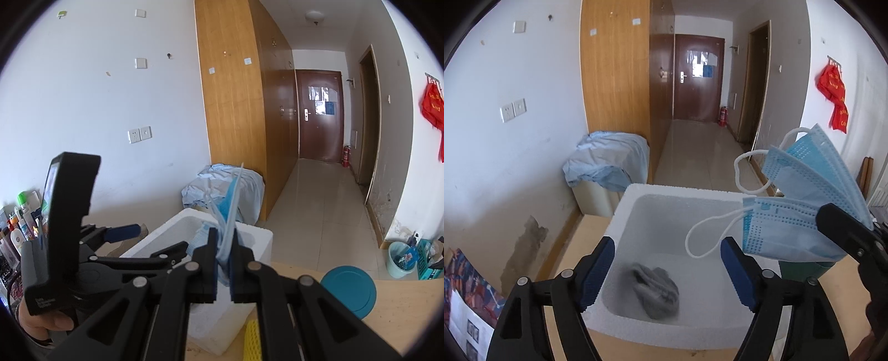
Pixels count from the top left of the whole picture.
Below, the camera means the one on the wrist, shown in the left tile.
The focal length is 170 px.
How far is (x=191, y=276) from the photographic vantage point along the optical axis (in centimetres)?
7.2

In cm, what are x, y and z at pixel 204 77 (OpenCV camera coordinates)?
(-16.5, -103.8, 133.3)

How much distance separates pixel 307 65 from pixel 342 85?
0.822m

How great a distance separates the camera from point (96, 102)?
0.664 m

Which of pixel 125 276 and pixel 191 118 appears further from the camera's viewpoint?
pixel 191 118

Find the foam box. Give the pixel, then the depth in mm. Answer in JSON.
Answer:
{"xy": [255, 236], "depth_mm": 227}

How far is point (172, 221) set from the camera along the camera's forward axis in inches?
11.07

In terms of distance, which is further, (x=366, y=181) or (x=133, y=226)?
(x=366, y=181)

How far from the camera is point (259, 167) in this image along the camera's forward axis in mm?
1482

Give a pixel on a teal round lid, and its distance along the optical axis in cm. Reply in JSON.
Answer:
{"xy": [347, 290], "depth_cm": 13.1}

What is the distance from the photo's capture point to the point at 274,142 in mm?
1568

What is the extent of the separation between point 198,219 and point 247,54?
55.49 inches

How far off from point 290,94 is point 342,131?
147.5 centimetres

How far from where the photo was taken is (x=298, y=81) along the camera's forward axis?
2752 mm

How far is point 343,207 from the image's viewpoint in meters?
1.656

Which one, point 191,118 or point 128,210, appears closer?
point 128,210

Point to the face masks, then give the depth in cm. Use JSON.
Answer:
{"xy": [230, 216], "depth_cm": 11.0}

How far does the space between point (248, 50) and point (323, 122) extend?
8.613 feet

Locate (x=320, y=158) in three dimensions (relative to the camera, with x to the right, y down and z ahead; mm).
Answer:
(2113, -667, 3211)

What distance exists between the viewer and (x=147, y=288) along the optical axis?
6.2 centimetres

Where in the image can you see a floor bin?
(400, 258)
